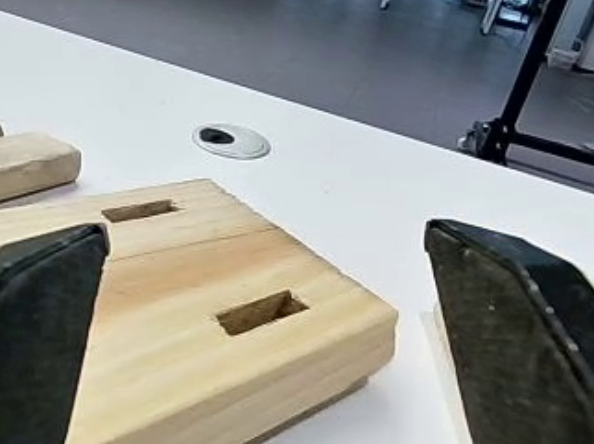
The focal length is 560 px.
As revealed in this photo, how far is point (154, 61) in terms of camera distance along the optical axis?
20.31 inches

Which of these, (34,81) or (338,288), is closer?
(338,288)

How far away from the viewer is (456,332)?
0.302 ft

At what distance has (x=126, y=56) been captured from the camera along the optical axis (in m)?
0.515

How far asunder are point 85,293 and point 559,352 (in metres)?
0.067

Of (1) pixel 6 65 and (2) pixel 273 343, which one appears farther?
(1) pixel 6 65

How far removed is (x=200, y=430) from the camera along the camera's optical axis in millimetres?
161

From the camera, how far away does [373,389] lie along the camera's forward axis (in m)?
0.229

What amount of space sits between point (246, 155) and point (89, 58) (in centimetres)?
21.1

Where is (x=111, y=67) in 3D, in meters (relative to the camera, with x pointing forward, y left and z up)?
(0.483, 0.165, 0.138)

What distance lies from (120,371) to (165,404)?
0.017m

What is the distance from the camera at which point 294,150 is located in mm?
416

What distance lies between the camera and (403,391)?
0.232 metres

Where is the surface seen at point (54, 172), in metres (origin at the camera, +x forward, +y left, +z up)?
(0.286, 0.128, 0.026)

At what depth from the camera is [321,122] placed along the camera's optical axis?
0.477m

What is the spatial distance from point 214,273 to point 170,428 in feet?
0.220

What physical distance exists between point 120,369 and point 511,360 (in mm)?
121

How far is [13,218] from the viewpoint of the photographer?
210mm

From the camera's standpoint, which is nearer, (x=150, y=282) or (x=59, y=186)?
(x=150, y=282)

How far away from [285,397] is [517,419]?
12.0 centimetres

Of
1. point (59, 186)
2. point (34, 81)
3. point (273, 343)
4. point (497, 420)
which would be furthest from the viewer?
point (34, 81)

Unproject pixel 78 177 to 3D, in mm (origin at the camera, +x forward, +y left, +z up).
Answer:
(312, 126, 26)

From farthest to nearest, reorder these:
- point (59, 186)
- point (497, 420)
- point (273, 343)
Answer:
point (59, 186), point (273, 343), point (497, 420)
